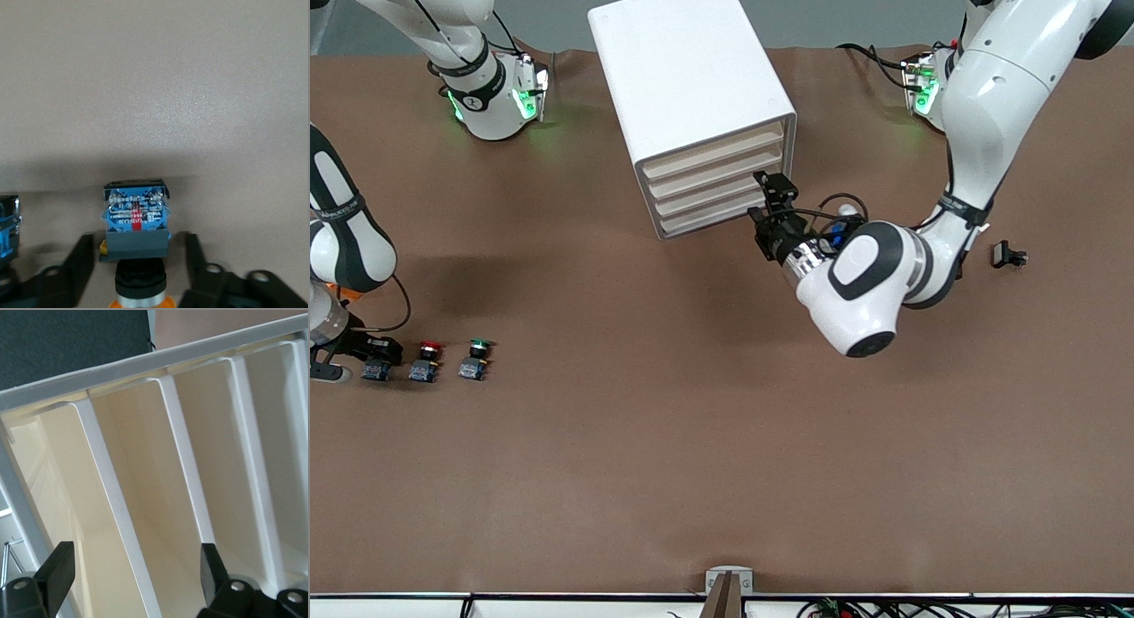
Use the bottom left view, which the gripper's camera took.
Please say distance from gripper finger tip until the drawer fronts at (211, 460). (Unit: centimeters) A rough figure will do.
16 centimeters
